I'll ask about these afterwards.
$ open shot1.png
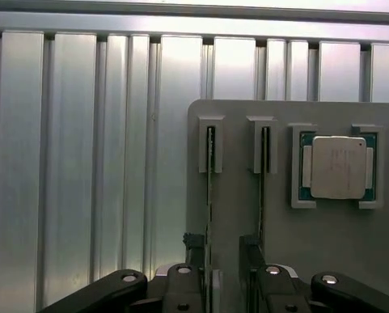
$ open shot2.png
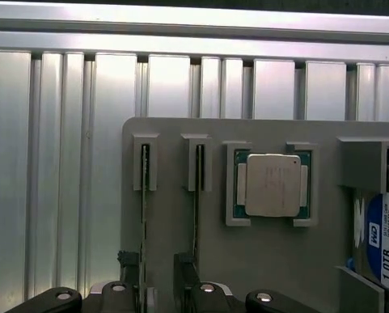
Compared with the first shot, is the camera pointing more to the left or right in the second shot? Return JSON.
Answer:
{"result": "right"}
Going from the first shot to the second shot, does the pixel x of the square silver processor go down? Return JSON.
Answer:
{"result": "yes"}
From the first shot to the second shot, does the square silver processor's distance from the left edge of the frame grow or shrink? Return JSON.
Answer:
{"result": "shrink"}
